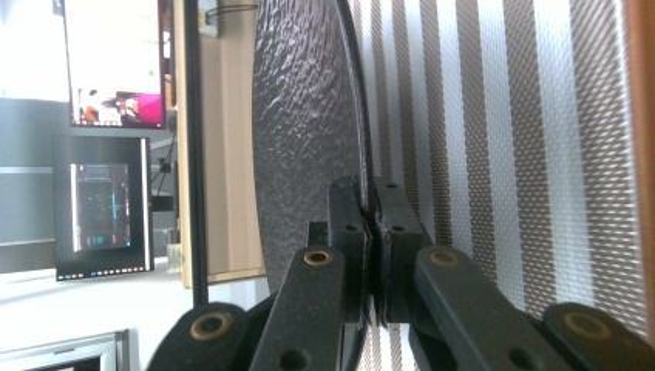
The range from the camera to point <158, 186> is 5.3 ft.
For point <119, 243> versus point <433, 20>, the deeper object is point <119, 243>.
Between point <215, 81> and point <45, 274>, the one that comes first in depth is point <215, 81>.
Between point <189, 178> and point <121, 215>, the one that comes first in depth is point <189, 178>.
Taking depth into account, point <189, 178> and point <158, 186> are 2.7 ft apart.
The actual distance between point <119, 243> and point <215, 81> is close to 2.7 ft.
